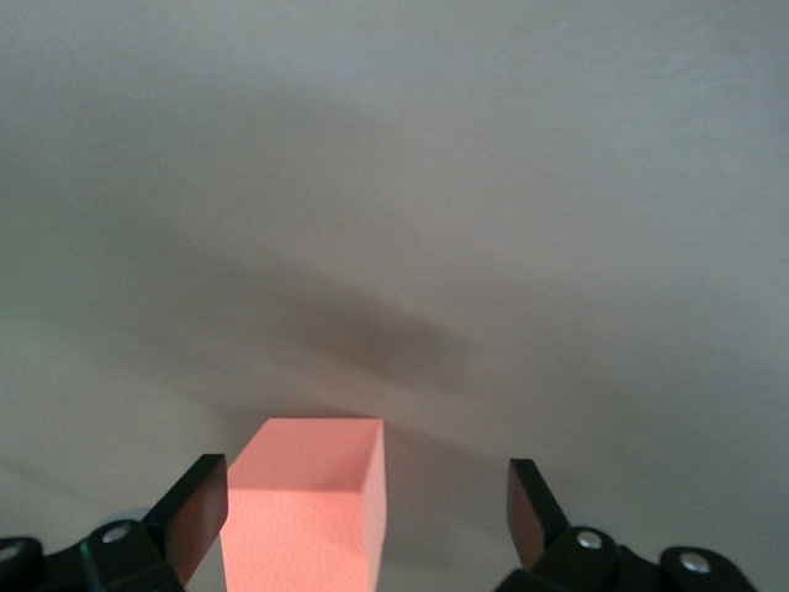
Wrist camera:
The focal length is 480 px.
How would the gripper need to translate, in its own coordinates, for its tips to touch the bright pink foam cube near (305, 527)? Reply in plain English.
To get to the bright pink foam cube near (305, 527): 23 millimeters to the left, 20 millimeters down and 5 millimeters forward.
